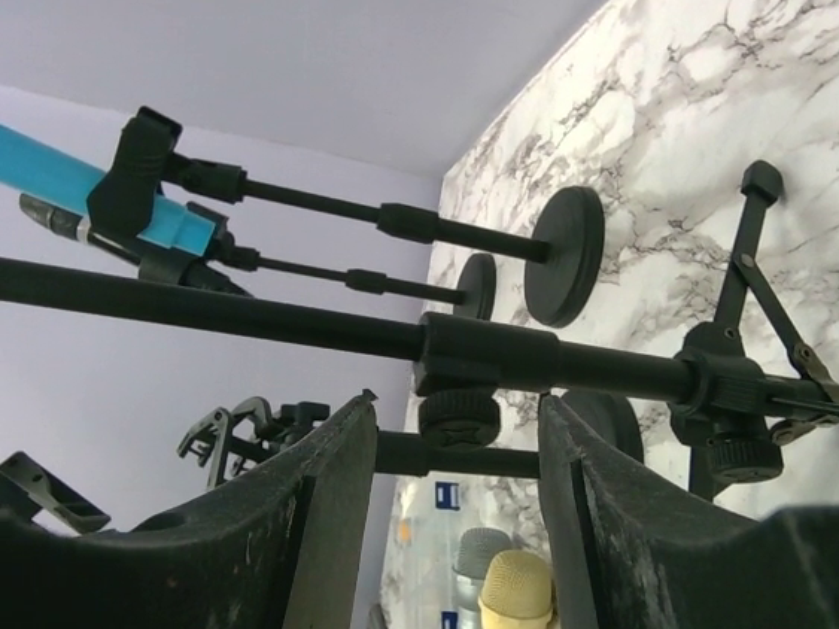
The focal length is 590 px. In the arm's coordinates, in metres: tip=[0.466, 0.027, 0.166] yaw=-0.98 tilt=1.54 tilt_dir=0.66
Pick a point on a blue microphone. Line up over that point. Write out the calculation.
Blue microphone: at (35, 169)
Going straight down, the gripper lands at: (466, 407)
Error right in the picture ≈ -0.182 m
Error up in the picture ≈ 0.214 m
Picture right, in the arm's axes = (cos(yaw), sin(yaw)) = (cos(-0.98), sin(-0.98)) = (0.557, -0.830)
Picture up, in the arm's axes = (-sin(yaw), cos(yaw)) = (0.830, 0.557)
Move = error right × picture right + error up × picture up = -0.182 × (0.557, -0.830) + 0.214 × (0.830, 0.557) = (0.076, 0.270) m
New position = tip + move = (0.466, 0.027) + (0.076, 0.270) = (0.542, 0.297) m
Length of the move = √(0.076² + 0.270²) = 0.280 m
Lined up already (within 0.02 m)? 0.280 ≥ 0.02, so no
